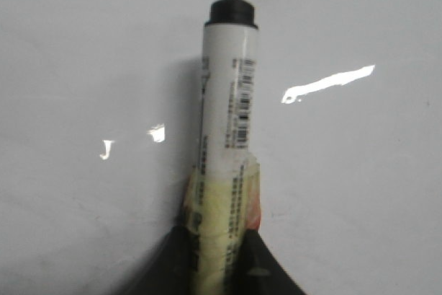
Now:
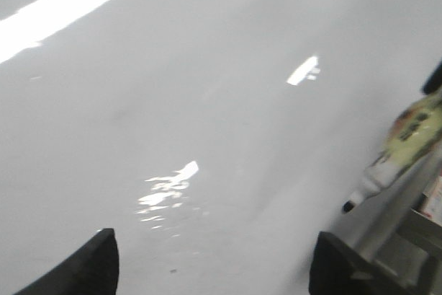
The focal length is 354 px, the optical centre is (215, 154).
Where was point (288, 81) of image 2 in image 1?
out of view
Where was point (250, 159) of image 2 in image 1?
[425, 167]
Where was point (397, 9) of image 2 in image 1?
out of view
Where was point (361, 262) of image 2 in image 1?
on the gripper
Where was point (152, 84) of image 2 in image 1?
out of view
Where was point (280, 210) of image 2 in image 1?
[430, 264]
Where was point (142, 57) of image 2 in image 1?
out of view
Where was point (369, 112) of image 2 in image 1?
out of view
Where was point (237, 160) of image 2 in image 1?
[407, 159]
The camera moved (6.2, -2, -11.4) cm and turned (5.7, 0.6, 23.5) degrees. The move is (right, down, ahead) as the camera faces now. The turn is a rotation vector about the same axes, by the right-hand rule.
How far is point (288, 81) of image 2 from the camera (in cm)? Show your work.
Match in image 1: out of view, so can't triangulate
Depth by eye ≈ 29.9 cm
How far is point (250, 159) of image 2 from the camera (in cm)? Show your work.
Match in image 1: (425, 167)
Lens distortion: small
Without the rotation = (425, 167) rotated by (-5.7, -0.6, -23.5) degrees = (414, 118)
Disparity in x = 414 - 250 = 164 px
Pixels from centre = 414 - 215 = 199 px
Depth = (focal length · move right - pixels from centre · move ahead) / disparity = (354 · 6.2 - 199 · (-11.4)) / 164 = (2194.8 - (-2268.6)) / 164 = 4463.4 / 164 = 27.2 cm
